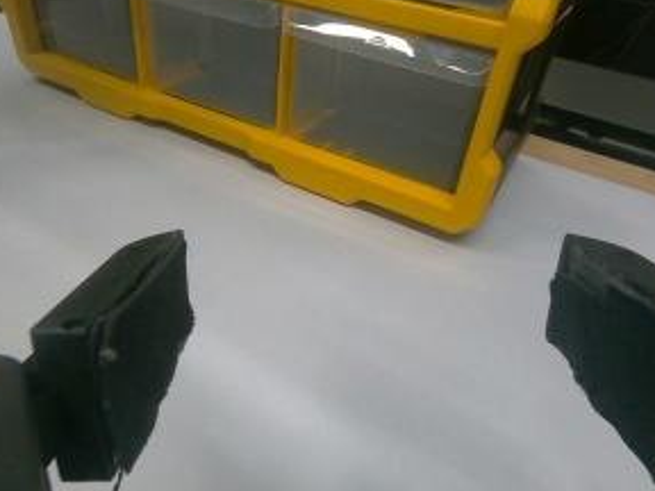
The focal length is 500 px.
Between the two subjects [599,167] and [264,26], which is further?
[599,167]

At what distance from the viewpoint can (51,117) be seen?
14.24 inches

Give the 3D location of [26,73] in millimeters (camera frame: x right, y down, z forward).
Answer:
(-263, -150, 422)

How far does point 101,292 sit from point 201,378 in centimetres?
13.4

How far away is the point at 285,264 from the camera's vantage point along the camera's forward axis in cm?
25.8

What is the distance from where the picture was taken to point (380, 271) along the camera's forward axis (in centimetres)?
26.1

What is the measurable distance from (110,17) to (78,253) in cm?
19.5

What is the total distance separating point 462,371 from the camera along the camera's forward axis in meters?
0.214

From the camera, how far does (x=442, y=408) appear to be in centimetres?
19.9

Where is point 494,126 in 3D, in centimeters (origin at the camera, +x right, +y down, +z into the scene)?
(8.2, -5.9, 24.2)

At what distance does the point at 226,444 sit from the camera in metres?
0.177

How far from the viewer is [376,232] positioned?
287 millimetres

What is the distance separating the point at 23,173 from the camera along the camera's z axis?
30.0 centimetres

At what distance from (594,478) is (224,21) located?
0.298 m

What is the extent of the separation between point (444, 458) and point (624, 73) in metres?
1.919

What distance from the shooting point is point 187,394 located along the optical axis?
0.191 metres

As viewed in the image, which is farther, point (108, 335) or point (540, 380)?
point (540, 380)

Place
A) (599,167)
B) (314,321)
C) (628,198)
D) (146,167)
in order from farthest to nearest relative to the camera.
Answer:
(599,167), (628,198), (146,167), (314,321)

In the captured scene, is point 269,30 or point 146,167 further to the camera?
point 146,167

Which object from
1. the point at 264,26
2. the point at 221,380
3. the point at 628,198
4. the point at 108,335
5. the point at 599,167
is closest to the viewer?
the point at 108,335

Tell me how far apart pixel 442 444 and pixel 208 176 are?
21.5 cm

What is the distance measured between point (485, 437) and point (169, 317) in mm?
148

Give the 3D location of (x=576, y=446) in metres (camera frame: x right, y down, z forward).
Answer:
(0.095, 0.077, 0.191)
